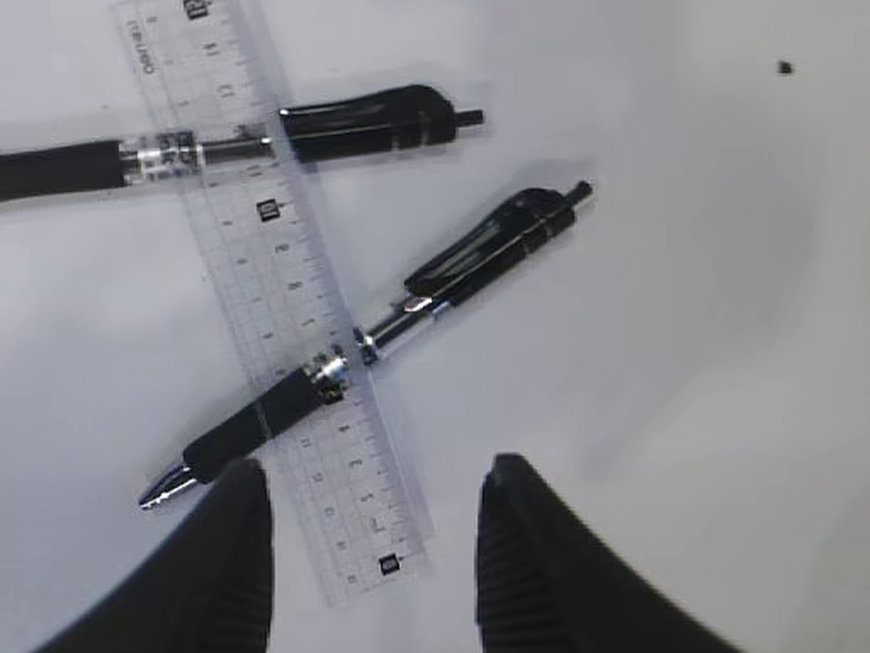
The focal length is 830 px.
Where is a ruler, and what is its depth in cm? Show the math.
Pixel: (194, 53)
Edges: (221, 307), (331, 270)
Span in pixels = sqrt((331 - 221)^2 + (307 - 270)^2) = 116 px
Physical span: about 3.0 cm
Depth = focal length * physical span / span in pixels = 830 * 3.0 / 116 = 21.5 cm
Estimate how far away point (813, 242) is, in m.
0.254
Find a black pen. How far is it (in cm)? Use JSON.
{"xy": [534, 215], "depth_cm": 22.5}
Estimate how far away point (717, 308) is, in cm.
25.0
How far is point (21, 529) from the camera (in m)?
0.216
